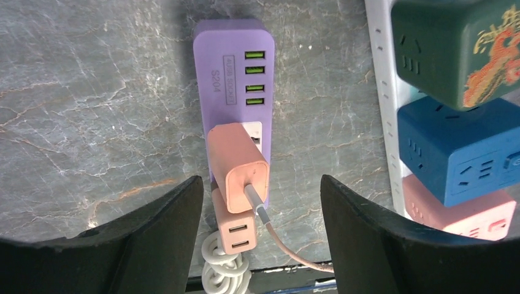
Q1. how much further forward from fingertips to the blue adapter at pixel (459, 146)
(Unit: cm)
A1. 2.1 centimetres

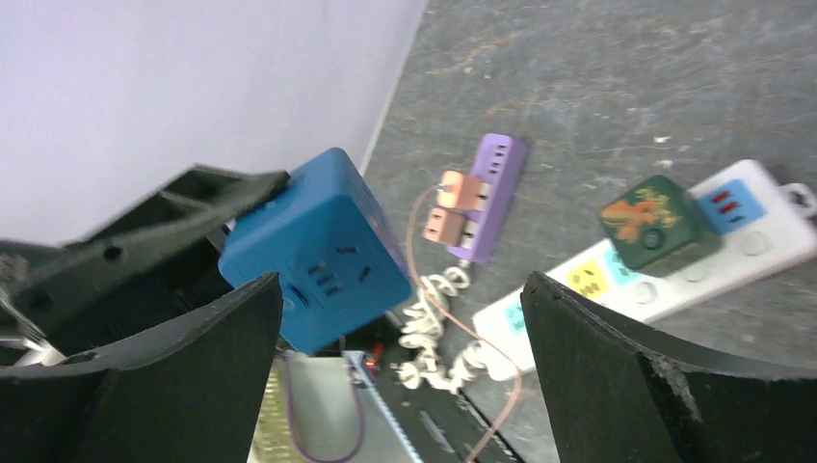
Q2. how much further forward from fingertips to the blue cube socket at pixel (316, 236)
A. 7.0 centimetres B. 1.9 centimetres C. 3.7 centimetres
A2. B

